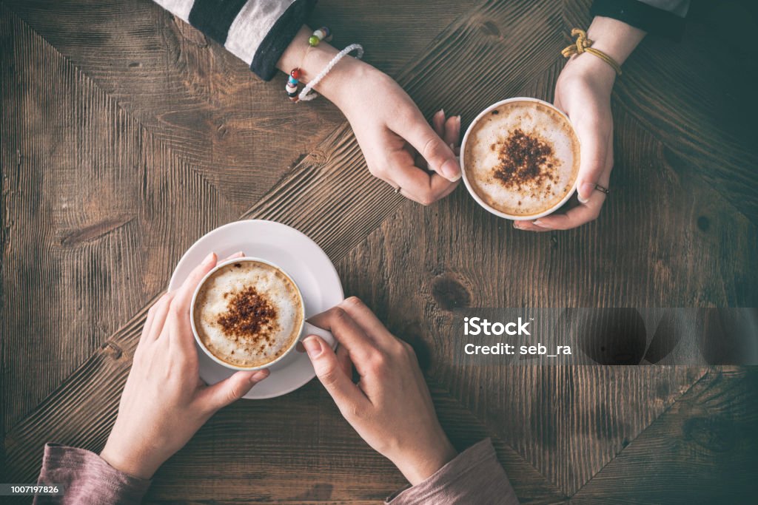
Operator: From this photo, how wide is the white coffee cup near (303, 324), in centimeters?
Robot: 9.2 centimeters
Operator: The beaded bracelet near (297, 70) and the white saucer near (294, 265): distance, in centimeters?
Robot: 16.6 centimeters
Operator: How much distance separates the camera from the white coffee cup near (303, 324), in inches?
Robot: 20.6 inches
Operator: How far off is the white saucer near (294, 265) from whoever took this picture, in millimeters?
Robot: 555 millimeters
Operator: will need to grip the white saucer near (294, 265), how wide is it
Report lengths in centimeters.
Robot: 14.7 centimeters
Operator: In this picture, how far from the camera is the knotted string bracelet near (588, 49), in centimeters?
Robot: 56.9 centimeters
